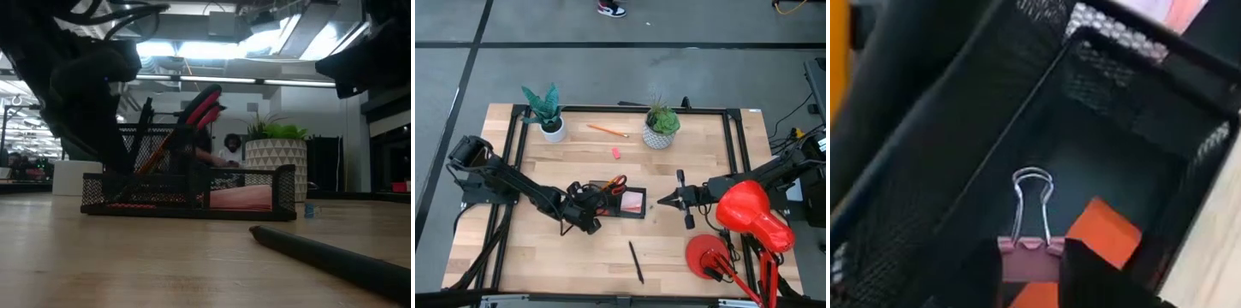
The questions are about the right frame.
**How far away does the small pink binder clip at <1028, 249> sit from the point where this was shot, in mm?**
105 mm

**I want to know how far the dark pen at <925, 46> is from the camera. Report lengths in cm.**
6.3 cm

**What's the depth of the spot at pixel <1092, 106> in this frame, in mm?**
170 mm

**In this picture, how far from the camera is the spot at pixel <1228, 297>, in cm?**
16.0 cm

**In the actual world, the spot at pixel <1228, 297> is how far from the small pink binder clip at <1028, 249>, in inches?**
3.5 in

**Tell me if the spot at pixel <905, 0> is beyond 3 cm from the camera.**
Yes

